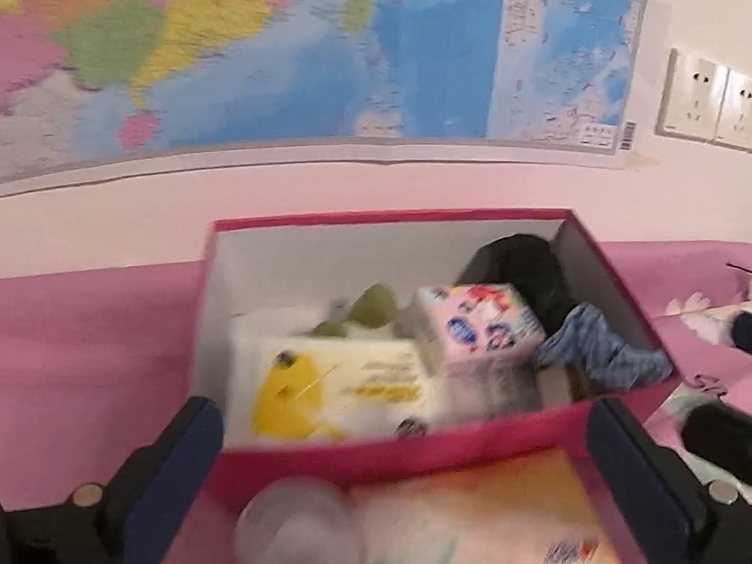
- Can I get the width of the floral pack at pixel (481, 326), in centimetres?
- 5.3 centimetres
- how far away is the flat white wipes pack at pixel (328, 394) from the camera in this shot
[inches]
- 8.9 inches
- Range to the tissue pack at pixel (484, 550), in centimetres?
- 17.2 centimetres
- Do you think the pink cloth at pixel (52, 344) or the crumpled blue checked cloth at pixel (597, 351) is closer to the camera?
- The crumpled blue checked cloth
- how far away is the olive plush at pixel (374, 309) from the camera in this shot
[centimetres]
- 27.4 centimetres
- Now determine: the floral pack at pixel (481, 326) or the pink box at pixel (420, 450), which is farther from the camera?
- The floral pack
